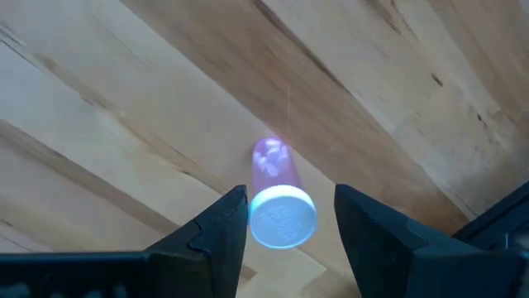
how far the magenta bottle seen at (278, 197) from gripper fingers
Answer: 1.4 centimetres
